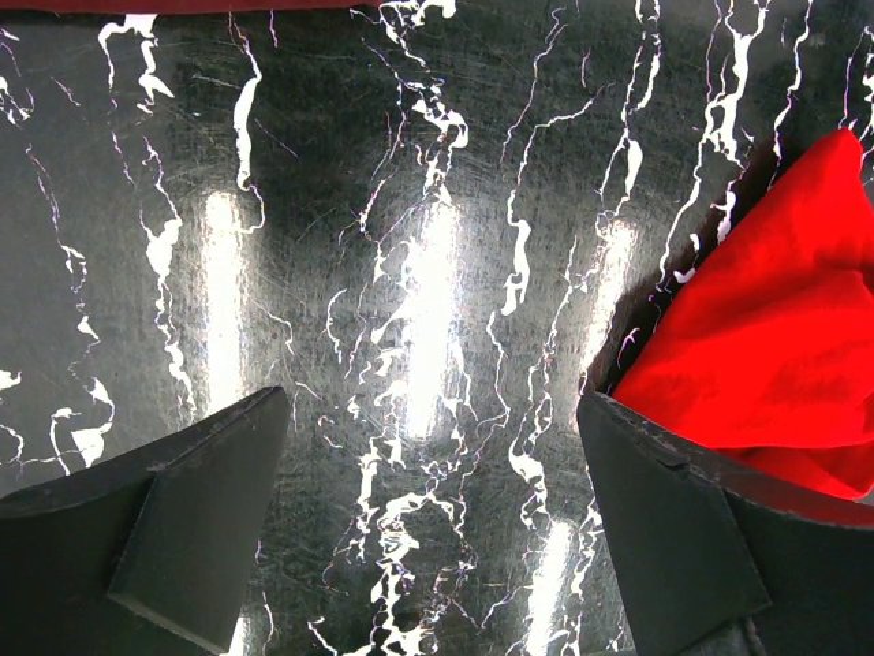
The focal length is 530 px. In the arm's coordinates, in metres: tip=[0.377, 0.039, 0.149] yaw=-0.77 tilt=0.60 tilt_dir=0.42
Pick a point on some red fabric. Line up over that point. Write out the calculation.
Red fabric: at (754, 368)
Spot straight below the gripper: (369, 290)
Gap right in the image ~ 0.196 m
Gap up in the image ~ -0.037 m
Image right, in the arm's axes = (cos(yaw), sin(yaw)) = (cos(-0.77), sin(-0.77)) = (0.718, -0.696)
Image up, in the arm's axes = (-sin(yaw), cos(yaw)) = (0.696, 0.718)
Move = gap right * image right + gap up * image up = 0.196 * (0.718, -0.696) + (-0.037) * (0.696, 0.718) = (0.115, -0.163) m
Goal = tip + move = (0.377, 0.039) + (0.115, -0.163) = (0.492, -0.124) m
Length of the move = sqrt(0.115**2 + (-0.163)**2) = 0.199 m
Already lined up (within 0.02 m)? 0.199 >= 0.02, so no
